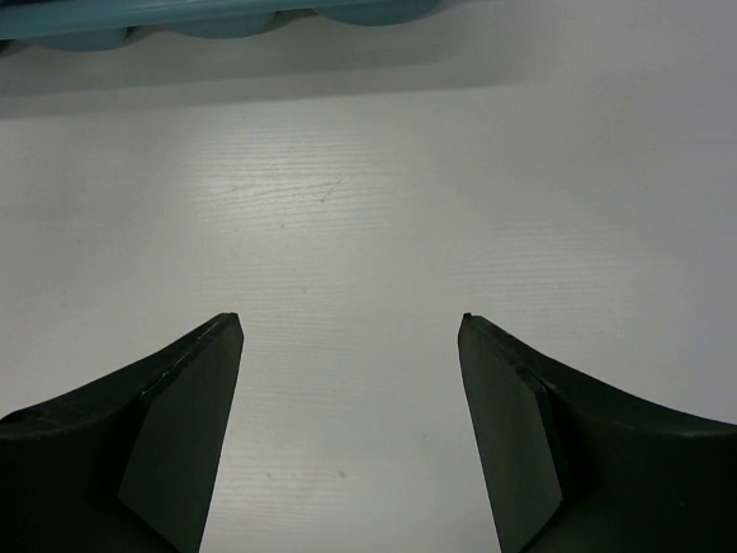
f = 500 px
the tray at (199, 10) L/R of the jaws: Left
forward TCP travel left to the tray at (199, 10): 23.0 centimetres
